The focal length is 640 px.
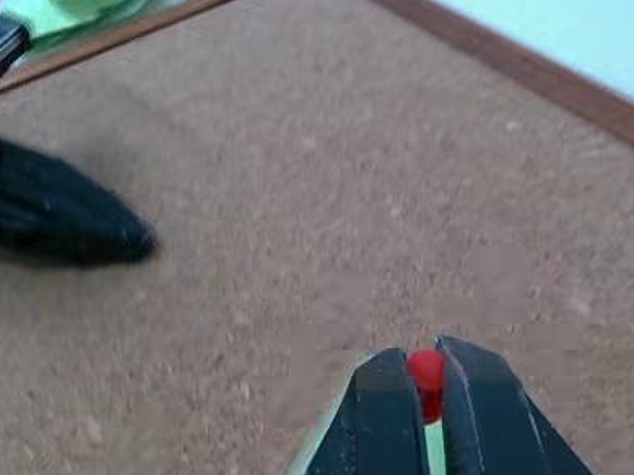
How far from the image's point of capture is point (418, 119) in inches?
9.65

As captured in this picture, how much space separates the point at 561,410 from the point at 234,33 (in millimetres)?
246

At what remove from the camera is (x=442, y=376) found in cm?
9.2

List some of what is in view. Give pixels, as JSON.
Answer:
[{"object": "red pushpin", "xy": [426, 379]}]

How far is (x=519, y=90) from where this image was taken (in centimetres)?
24.8

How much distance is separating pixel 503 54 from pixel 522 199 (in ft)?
0.30

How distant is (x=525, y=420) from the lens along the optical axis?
0.07m

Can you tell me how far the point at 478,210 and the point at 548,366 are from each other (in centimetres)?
6.2

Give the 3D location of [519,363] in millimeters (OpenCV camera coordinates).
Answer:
(52, 32, 160)

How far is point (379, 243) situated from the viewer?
20.0cm

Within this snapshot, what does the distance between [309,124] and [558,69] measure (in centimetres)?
10.1

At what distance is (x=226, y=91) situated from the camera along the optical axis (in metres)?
0.28

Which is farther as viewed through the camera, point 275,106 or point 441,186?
point 275,106

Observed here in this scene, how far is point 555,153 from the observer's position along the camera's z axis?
21.8 centimetres

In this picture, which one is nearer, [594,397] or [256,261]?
[594,397]

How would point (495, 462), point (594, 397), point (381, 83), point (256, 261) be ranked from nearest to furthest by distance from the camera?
point (495, 462), point (594, 397), point (256, 261), point (381, 83)

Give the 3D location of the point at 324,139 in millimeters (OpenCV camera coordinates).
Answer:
(3, -37, 246)

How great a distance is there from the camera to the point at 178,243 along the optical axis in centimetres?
21.7
